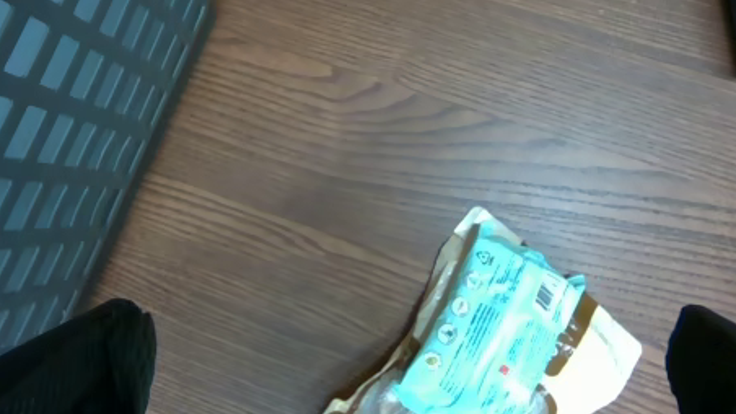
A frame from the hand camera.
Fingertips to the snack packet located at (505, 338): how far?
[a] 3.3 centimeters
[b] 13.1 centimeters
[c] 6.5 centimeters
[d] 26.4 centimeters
d
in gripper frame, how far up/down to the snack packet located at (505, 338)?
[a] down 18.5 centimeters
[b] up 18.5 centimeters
a
